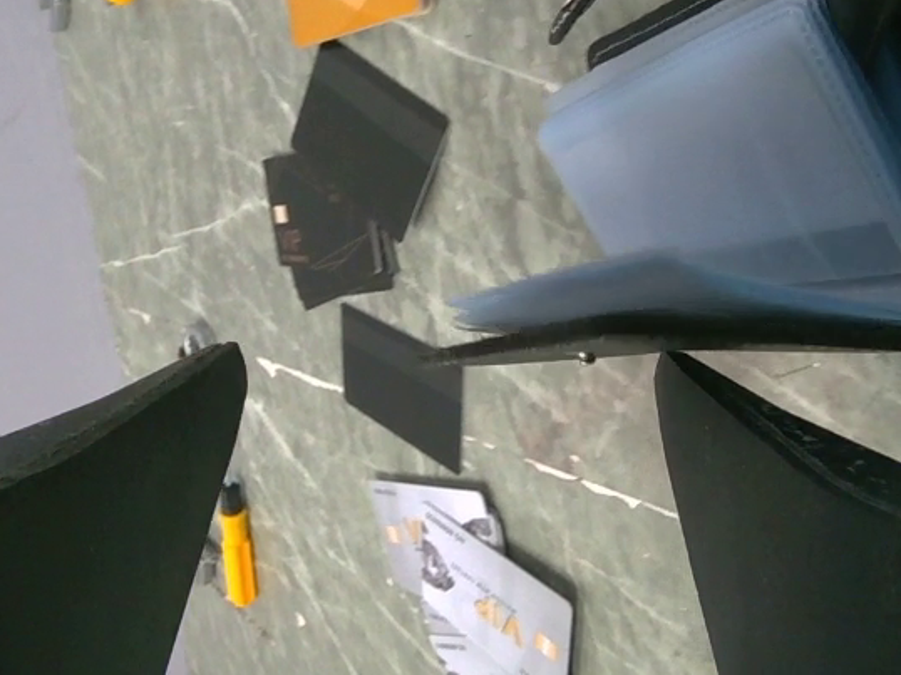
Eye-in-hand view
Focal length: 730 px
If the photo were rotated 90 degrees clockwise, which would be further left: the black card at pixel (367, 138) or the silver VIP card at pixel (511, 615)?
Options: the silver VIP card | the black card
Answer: the silver VIP card
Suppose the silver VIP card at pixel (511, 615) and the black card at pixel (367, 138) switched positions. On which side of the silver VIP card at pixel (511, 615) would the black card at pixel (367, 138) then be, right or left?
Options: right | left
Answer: right
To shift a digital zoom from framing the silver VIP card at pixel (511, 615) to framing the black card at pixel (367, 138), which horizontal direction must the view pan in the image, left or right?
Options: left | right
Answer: left
